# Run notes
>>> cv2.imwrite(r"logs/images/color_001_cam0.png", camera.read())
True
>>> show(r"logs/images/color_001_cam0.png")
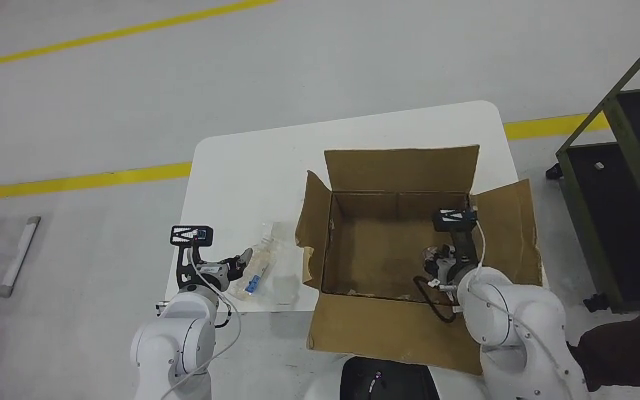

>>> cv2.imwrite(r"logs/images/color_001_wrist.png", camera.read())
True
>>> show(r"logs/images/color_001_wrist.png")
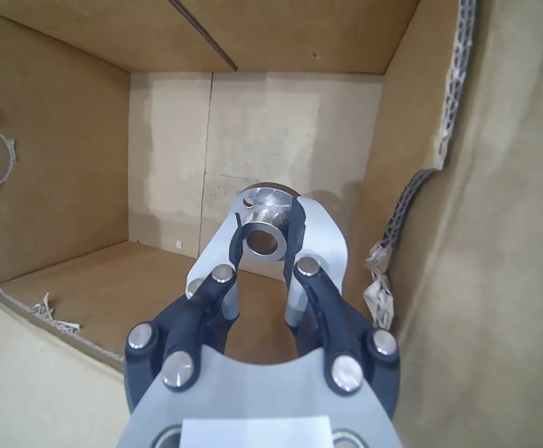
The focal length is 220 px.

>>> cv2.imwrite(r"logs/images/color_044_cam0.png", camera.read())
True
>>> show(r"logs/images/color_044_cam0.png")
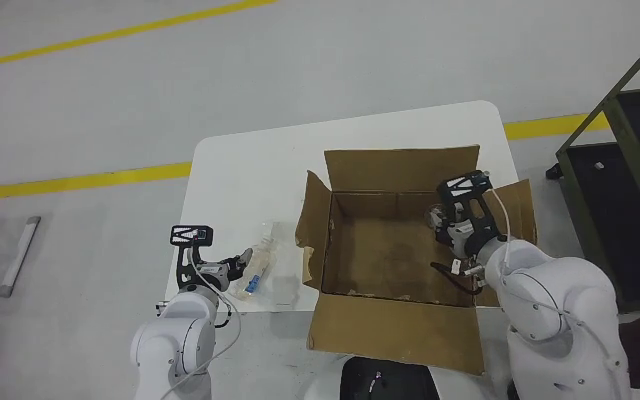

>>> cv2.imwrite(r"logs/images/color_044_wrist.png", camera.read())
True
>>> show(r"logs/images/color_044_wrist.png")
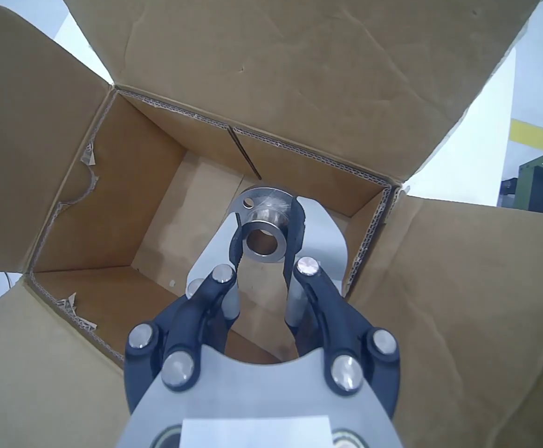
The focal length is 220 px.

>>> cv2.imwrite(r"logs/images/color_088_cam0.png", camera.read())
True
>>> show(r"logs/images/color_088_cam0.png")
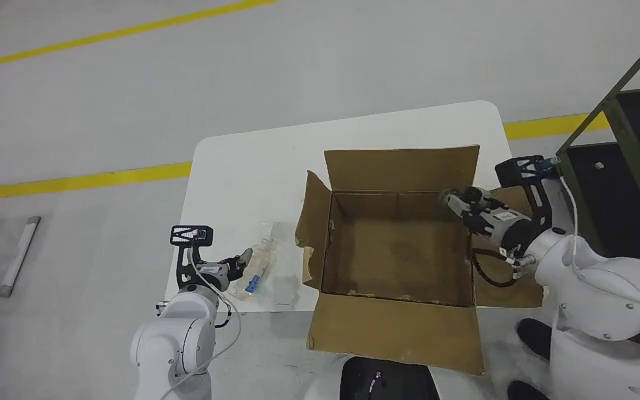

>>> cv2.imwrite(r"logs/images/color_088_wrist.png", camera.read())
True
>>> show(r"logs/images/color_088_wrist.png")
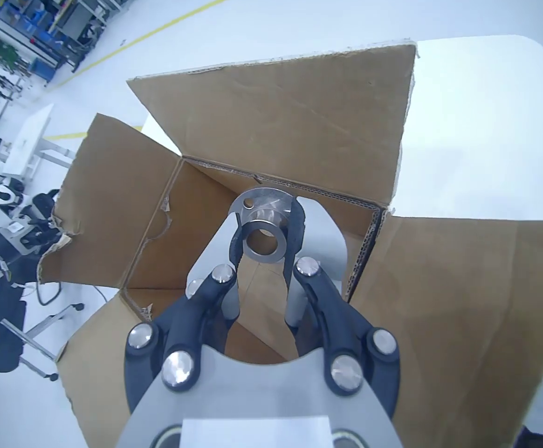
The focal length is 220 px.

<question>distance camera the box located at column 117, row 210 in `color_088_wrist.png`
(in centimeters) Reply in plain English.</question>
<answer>Depth: 30.6 cm.</answer>
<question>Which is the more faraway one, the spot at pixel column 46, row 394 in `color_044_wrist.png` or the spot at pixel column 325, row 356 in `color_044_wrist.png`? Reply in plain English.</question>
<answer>The more distant is the spot at pixel column 46, row 394 in `color_044_wrist.png`.</answer>
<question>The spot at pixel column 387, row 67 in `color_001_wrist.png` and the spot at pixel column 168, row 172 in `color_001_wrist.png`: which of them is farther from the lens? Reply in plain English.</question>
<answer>That would be the spot at pixel column 168, row 172 in `color_001_wrist.png`.</answer>
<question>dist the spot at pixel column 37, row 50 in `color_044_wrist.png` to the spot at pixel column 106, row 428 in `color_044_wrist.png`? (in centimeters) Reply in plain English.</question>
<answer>Around 31.7 cm, point to point.</answer>
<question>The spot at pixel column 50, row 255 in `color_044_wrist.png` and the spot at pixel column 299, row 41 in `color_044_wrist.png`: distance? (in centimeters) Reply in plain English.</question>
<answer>Approximately 32.7 cm.</answer>
